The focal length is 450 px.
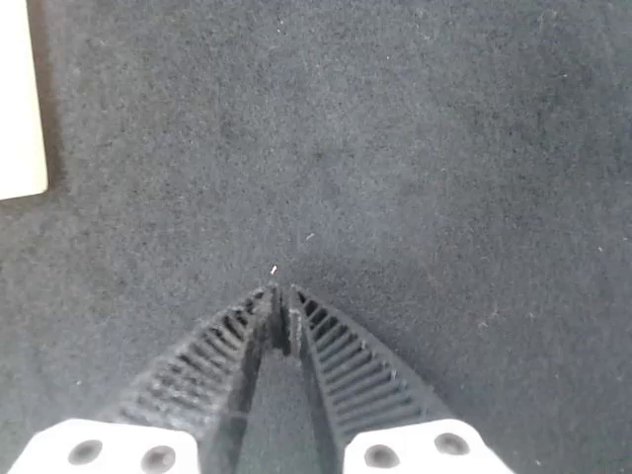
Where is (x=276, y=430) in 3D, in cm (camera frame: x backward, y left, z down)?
(-13.6, 1.0, 6.1)

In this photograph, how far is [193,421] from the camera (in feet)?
0.26

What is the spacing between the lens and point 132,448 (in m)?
0.07

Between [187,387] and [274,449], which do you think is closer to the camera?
[187,387]

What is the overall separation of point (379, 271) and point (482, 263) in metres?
0.03

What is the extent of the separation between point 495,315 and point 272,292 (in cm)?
6.9

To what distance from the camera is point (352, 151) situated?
0.14 metres

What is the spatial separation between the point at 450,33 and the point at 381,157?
0.152 feet

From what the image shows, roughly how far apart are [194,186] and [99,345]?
0.180ft

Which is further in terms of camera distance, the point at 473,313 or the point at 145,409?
the point at 473,313

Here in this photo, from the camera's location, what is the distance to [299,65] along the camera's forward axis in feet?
0.48

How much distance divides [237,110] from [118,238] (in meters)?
0.06

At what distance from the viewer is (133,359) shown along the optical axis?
0.434 feet

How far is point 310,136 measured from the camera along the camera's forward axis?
14.5cm

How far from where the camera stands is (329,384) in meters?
0.09

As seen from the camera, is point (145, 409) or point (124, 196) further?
point (124, 196)

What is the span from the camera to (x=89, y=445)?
0.07 m

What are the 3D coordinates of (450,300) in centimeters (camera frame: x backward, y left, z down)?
(-13.7, -4.3, 2.2)

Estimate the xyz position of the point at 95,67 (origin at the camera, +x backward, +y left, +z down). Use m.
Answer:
(-0.143, 0.068, -0.051)

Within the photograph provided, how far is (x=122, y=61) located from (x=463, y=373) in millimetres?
143

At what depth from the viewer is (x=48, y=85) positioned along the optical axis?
142mm
